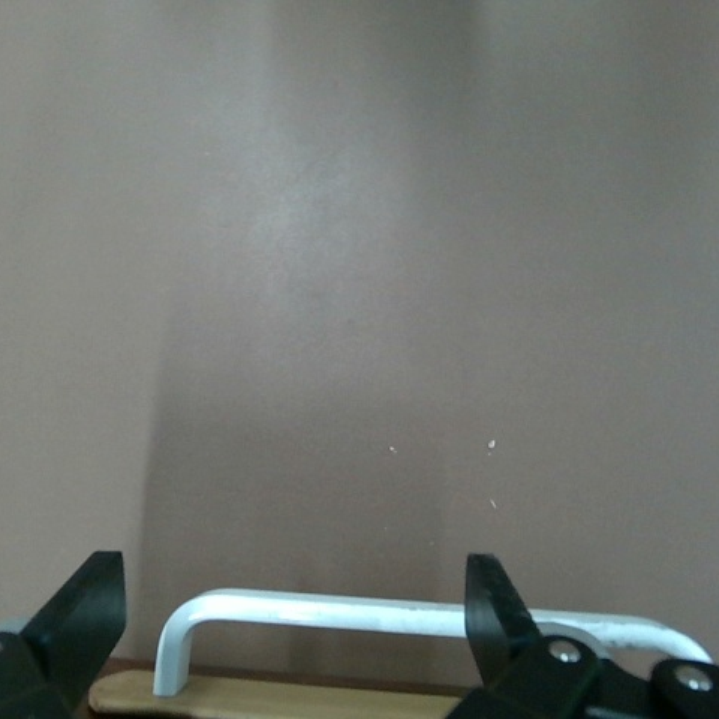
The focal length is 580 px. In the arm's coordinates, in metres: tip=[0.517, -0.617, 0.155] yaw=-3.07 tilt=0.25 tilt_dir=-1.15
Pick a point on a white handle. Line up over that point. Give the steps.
White handle: pixel (604, 625)
Going straight down, the gripper lands at: (339, 517)
Offset right in the picture ≈ 0.091 m
Offset up in the picture ≈ -0.017 m
Picture right, in the arm's axes = (cos(yaw), sin(yaw)) = (cos(-3.07), sin(-3.07)) = (-0.997, -0.072)
Picture up, in the arm's axes = (-sin(yaw), cos(yaw)) = (0.072, -0.997)
Move = offset right × picture right + offset up × picture up = 0.091 × (-0.997, -0.072) + (-0.017) × (0.072, -0.997) = (-0.092, 0.010) m
Target = tip + move = (0.517, -0.617) + (-0.092, 0.010) = (0.425, -0.607) m
Length of the move = √((-0.092)² + 0.010²) = 0.093 m
Lined up to begin with (within 0.02 m)? 0.093 ≥ 0.02, so no
